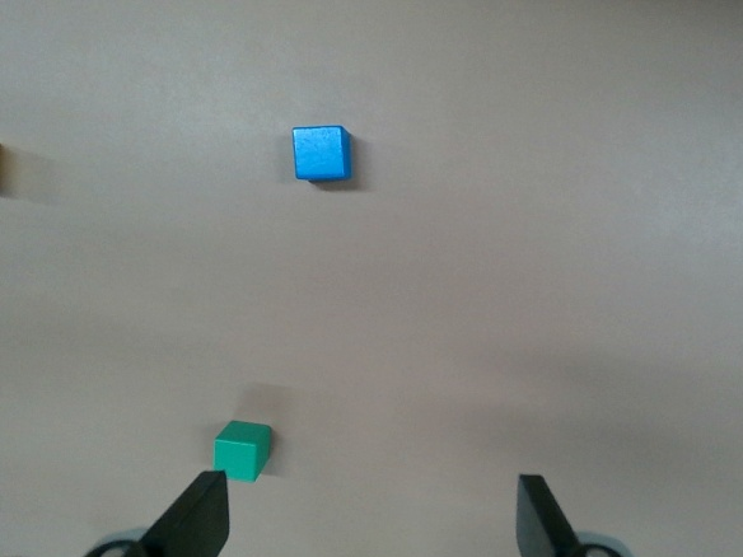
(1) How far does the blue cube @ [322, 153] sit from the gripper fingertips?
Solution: about 39.4 centimetres
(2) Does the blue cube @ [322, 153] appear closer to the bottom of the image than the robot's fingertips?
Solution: no
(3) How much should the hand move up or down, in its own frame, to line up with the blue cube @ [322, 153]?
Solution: up by 17.4 centimetres
